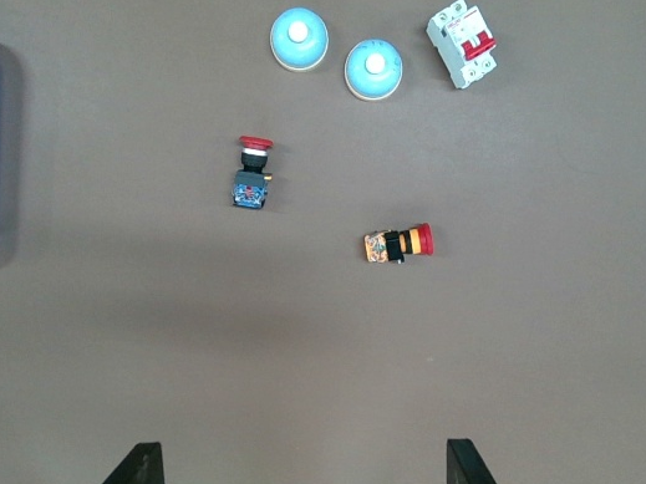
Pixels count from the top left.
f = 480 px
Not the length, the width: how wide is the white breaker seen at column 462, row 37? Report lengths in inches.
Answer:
About 2.3 in.
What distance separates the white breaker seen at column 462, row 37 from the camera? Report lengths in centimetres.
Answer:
About 47.4 cm.
